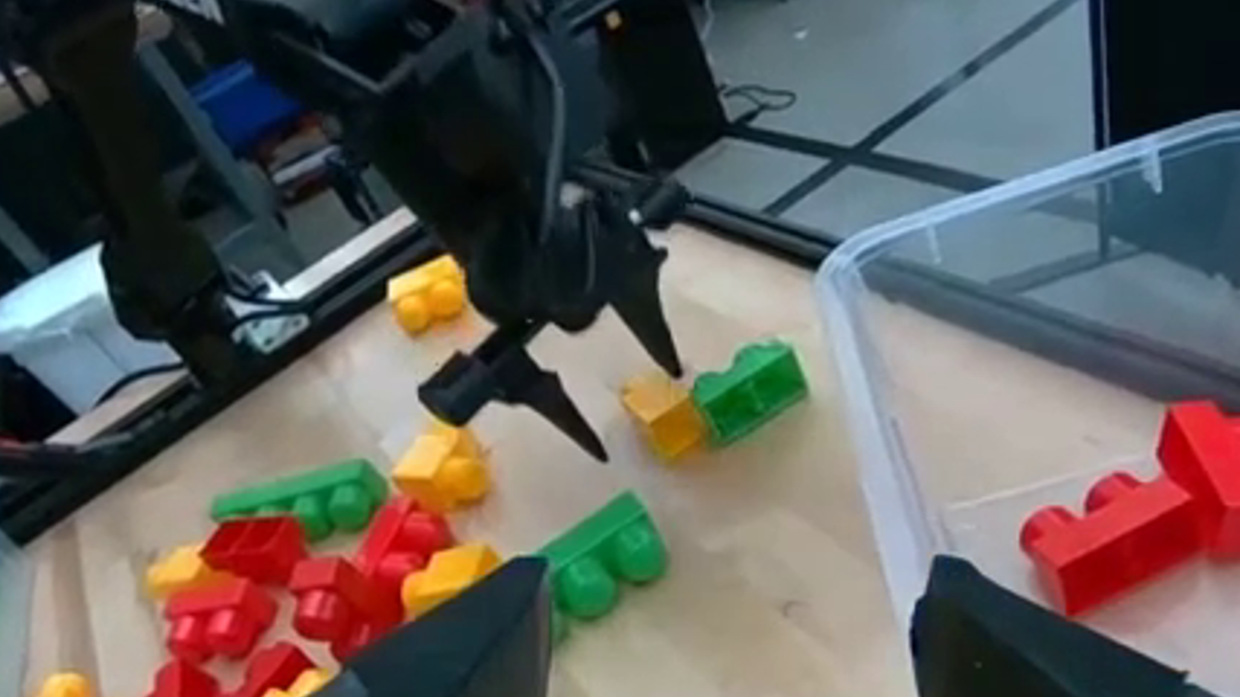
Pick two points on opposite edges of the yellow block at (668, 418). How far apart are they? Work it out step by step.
Physical span ≈ 5.1 cm
Edges: (642, 379), (689, 449)
Span in the image = √((689 − 642)² + (449 − 379)²) = 84 px
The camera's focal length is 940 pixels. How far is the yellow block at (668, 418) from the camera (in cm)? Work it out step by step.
Distance from the camera = focal length × physical span / span in the image = 940 × 5.1 / 84 = 57.1 cm
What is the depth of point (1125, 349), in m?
0.459
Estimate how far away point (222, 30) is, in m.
0.440
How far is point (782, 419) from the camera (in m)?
0.555
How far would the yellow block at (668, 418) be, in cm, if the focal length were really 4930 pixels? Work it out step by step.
Distance from the camera = focal length × physical span / span in the image = 4930 × 5.1 / 84 = 299.3 cm
